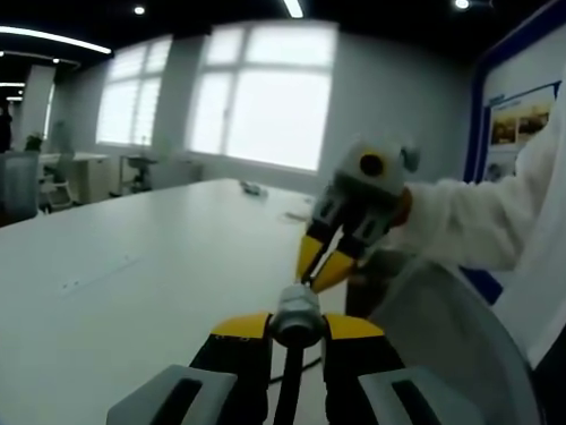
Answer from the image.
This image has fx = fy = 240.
### So how far away from us is the gland at [297, 329] in this picture?
Roughly 0.3 ft.

### So how far away from us is pixel [134, 162] in this picture?
Roughly 8.7 ft.

### So how far away from us is pixel [225, 32] in this picture?
Roughly 7.8 ft.

### So how far away from us is pixel [282, 183] in this picture?
Roughly 8.5 ft.

### So how far away from us is pixel [435, 122] in this picture?
Roughly 6.6 ft.

